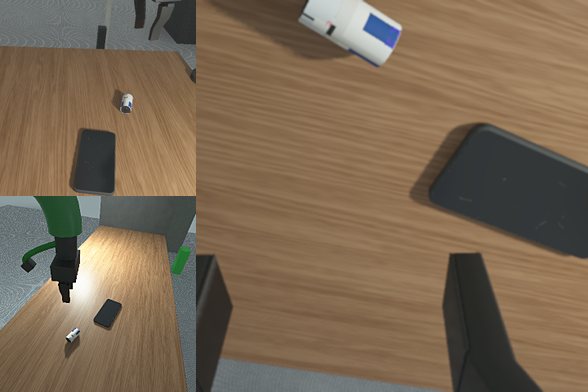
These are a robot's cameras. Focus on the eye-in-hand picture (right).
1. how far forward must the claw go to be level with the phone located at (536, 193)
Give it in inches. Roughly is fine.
about 7 inches
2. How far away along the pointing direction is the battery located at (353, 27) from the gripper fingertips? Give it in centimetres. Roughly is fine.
about 17 centimetres
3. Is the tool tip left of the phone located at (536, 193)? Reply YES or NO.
YES
